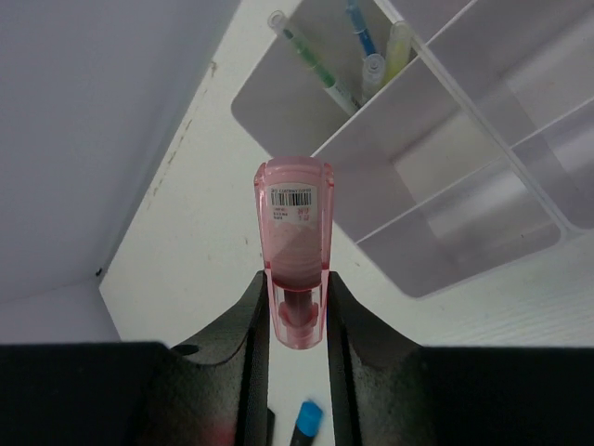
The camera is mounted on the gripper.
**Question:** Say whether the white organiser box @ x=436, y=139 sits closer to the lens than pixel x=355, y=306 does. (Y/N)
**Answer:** N

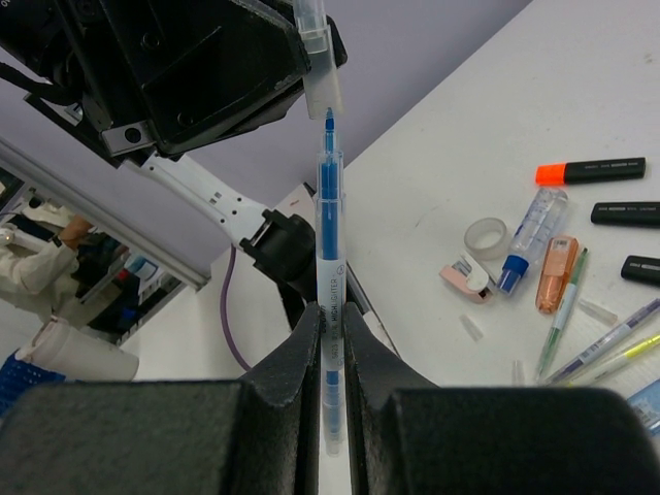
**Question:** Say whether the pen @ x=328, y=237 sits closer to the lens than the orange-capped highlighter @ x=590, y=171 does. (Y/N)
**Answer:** Y

